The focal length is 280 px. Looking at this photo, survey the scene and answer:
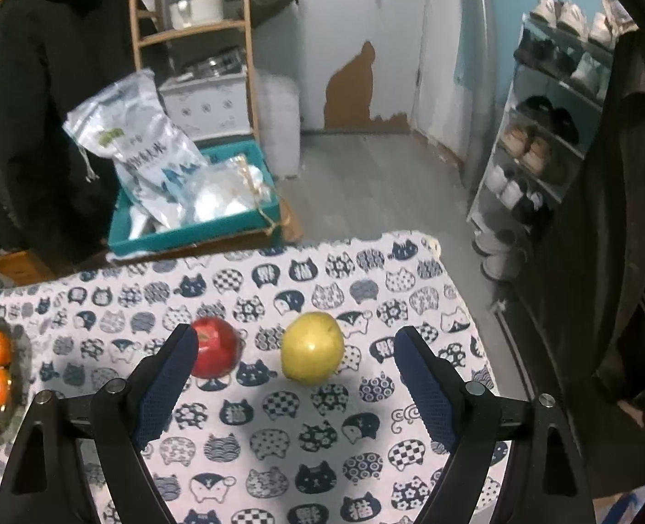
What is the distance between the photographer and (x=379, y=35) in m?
1.151

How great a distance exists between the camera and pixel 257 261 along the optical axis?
38.4 centimetres

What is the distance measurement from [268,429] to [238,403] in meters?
0.046

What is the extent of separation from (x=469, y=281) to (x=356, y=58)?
1.256m

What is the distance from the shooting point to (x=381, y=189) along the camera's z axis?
1.202 metres

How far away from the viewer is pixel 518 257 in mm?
869

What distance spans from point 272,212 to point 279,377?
313 millimetres

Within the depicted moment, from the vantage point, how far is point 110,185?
502mm

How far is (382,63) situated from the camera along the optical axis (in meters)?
1.286

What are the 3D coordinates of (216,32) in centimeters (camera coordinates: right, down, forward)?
(-33.0, -76.6, 65.8)

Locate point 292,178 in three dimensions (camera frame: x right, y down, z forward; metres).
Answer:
(-0.129, -0.372, 1.216)

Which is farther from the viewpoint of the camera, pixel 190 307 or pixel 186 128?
pixel 186 128

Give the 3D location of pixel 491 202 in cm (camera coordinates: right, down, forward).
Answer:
(69.1, -23.2, 97.9)

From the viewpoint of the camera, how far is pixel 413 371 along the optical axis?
0.313 feet

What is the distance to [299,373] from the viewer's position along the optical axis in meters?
0.273

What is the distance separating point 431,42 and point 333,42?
0.587 metres

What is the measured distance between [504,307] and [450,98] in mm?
1200

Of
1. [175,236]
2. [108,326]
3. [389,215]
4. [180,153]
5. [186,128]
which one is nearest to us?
[108,326]

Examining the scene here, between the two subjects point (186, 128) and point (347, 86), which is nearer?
point (186, 128)

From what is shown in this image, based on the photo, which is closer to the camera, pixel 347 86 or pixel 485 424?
pixel 485 424

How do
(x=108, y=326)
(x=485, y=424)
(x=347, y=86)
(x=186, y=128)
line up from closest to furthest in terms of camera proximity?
(x=485, y=424), (x=108, y=326), (x=186, y=128), (x=347, y=86)

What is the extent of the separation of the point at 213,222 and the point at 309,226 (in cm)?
55.6

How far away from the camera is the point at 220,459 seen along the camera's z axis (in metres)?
0.232
